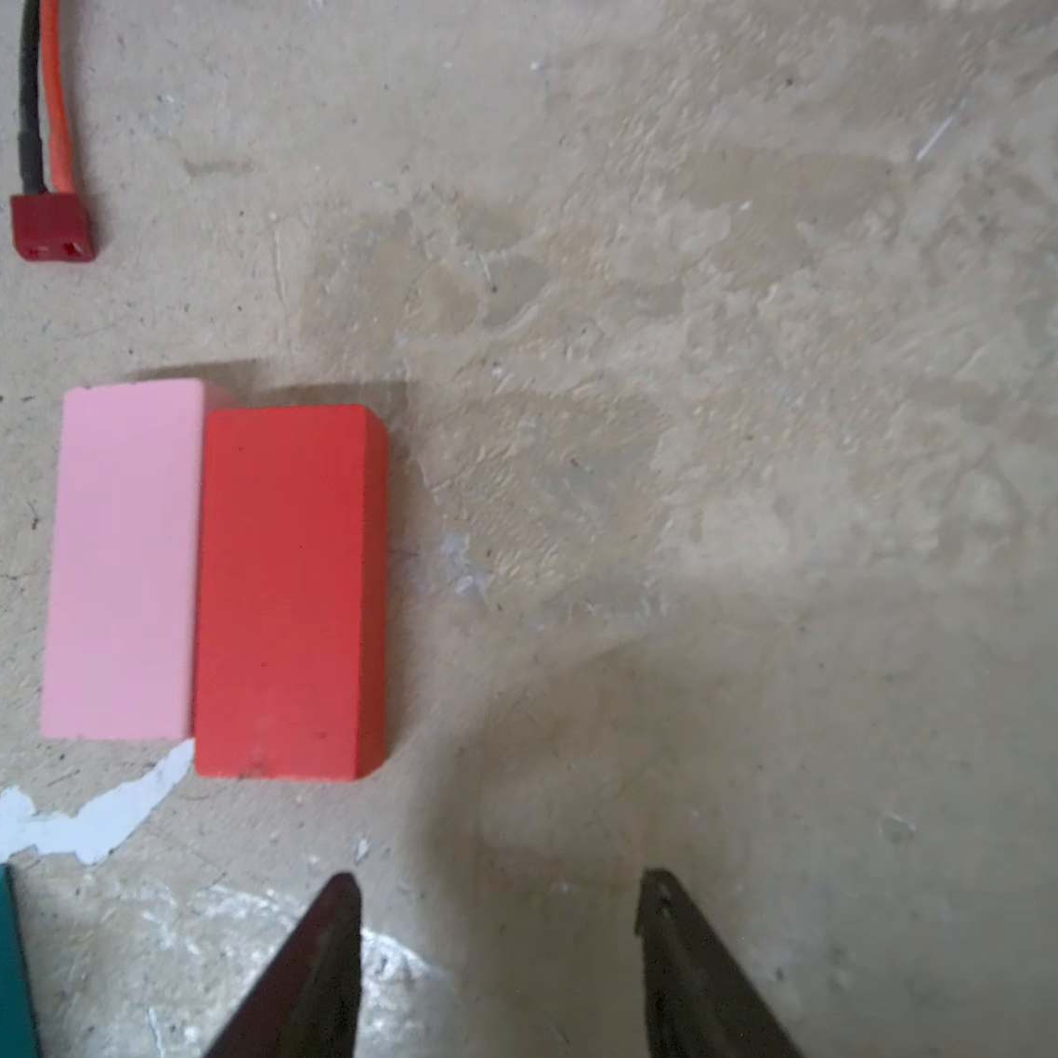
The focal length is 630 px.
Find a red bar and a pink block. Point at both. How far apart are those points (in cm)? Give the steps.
Red bar: at (291, 601), depth ~ 10.6 cm
Pink block: at (118, 683), depth ~ 10.9 cm
Gap across the image ~ 3.4 cm
Depth gap = 10.9 - 10.6 = 0.3 cm
Total distance = sqrt(gap across the image**2 + depth gap**2) = sqrt(3.4**2 + 0.3**2) = 3.4 cm
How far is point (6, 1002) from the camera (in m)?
0.115
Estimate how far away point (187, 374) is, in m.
0.131
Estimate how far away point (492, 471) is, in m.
0.120
